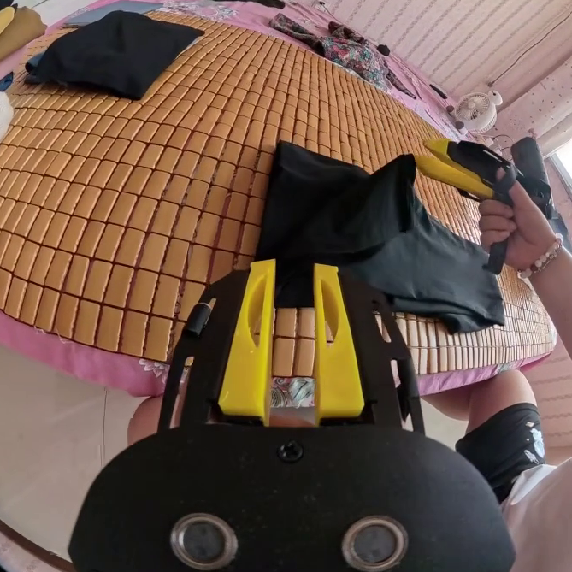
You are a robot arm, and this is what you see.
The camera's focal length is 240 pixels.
The camera is separated from the surface at (x=152, y=369) by 21.0 cm.
As for the surface at (x=360, y=104) and the surface at (x=98, y=315), the farther away is the surface at (x=360, y=104).
The distance from the camera to the surface at (x=483, y=275) is 44.8 cm.
The surface at (x=309, y=78) lies at roughly 44.9 cm from the camera.
The depth of the surface at (x=344, y=114) is 44.2 cm.
Straight-line distance, the surface at (x=97, y=334) to the surface at (x=344, y=114): 58.8 cm.
